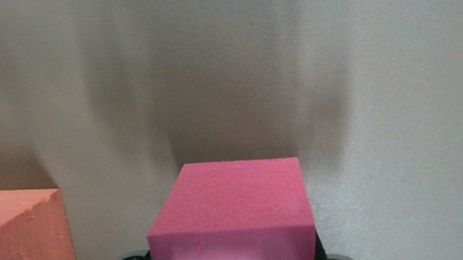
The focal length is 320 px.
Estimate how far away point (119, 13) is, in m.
0.168
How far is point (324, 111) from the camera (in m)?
0.172
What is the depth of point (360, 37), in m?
0.162
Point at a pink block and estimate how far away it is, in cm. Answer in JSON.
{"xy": [231, 236], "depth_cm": 11.0}
